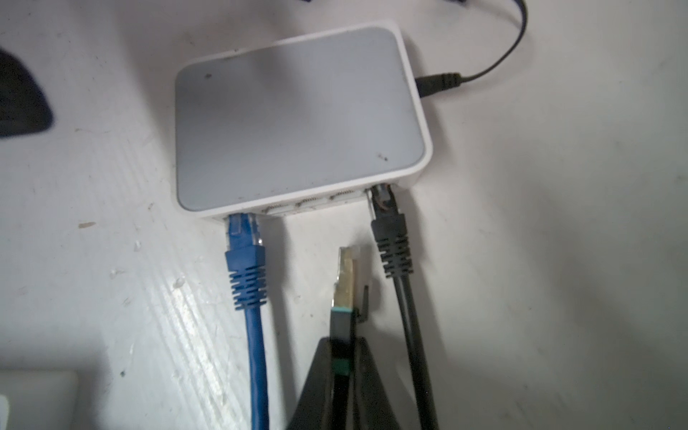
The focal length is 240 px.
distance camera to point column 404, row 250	0.09 metres
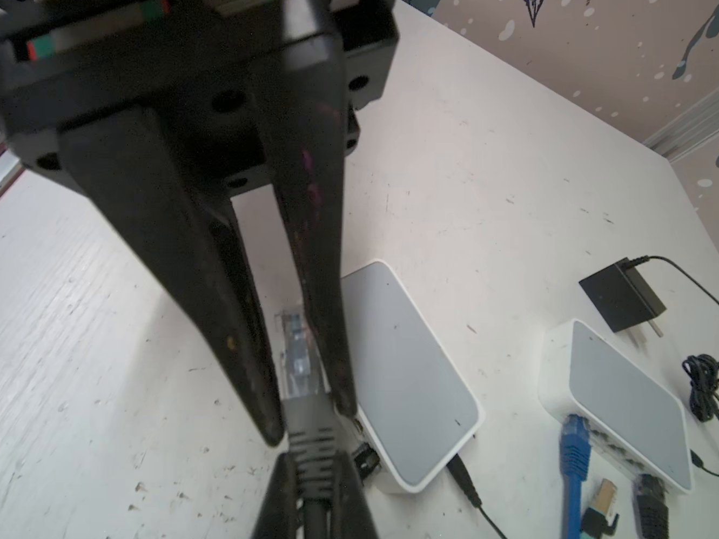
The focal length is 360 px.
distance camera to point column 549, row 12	0.56 metres
